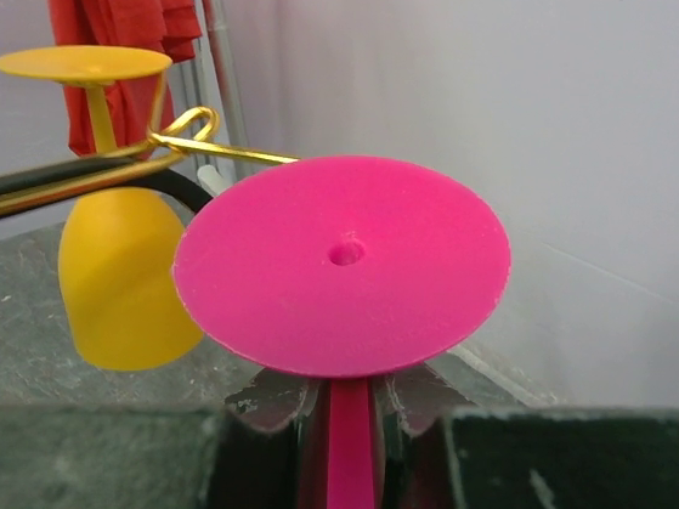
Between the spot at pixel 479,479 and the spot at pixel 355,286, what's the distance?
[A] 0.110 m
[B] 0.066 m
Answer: B
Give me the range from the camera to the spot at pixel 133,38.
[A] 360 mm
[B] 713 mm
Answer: A
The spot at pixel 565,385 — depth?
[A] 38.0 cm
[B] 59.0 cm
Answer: A
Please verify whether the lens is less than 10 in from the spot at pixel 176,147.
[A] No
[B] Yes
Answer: B
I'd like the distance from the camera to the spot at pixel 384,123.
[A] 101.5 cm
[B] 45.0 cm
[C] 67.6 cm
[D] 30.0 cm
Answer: B
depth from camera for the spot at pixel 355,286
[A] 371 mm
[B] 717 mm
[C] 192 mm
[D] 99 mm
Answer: D
